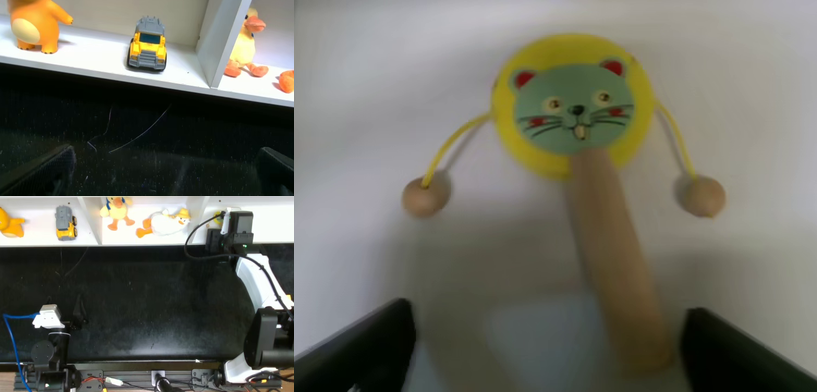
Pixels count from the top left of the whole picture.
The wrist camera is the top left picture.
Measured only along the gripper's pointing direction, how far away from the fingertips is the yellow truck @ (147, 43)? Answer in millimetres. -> 246mm
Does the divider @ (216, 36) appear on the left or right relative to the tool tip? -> Right
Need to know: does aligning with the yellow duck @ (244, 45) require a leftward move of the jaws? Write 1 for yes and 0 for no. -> 0
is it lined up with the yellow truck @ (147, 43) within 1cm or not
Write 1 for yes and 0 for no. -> 0
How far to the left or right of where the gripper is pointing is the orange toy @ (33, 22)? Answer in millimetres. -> 187mm left
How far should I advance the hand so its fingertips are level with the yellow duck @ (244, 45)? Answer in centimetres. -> 30.8cm
